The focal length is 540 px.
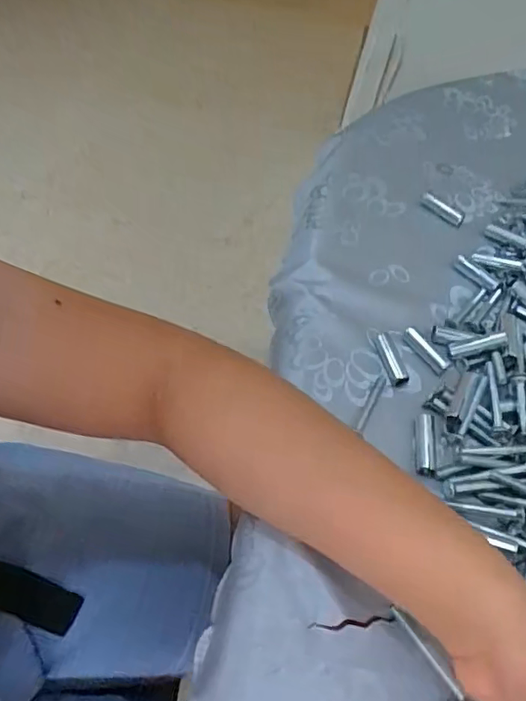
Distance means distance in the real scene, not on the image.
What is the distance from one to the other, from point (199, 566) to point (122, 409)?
0.755 ft

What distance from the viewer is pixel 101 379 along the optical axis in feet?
1.02

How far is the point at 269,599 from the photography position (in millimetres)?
293

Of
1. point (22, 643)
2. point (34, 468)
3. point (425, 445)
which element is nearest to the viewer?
point (425, 445)

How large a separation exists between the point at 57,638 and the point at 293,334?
1.012 ft

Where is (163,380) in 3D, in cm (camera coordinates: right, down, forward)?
(-5.8, 1.8, 31.5)

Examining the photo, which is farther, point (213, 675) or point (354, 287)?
point (354, 287)

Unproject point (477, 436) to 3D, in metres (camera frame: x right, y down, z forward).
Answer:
(0.144, 0.057, 0.361)

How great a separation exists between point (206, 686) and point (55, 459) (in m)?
0.32

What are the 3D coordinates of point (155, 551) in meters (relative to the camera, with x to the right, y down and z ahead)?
(-0.095, 0.177, 0.476)

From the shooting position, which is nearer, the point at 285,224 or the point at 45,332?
the point at 45,332

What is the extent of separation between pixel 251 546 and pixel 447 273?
27.0cm

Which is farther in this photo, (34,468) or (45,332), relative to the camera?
(34,468)

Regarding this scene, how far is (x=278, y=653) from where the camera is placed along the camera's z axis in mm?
280

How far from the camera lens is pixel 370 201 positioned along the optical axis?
1.592 ft

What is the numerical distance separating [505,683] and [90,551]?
1.134ft

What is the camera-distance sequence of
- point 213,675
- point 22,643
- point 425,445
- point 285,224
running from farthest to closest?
point 285,224 → point 22,643 → point 425,445 → point 213,675

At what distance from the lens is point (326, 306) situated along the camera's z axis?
40.6cm

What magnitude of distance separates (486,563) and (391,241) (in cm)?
29.0

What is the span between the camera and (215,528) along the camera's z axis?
508 mm

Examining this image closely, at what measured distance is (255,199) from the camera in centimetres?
168.6

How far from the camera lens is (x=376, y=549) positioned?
25.2 centimetres

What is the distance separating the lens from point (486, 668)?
0.726 feet
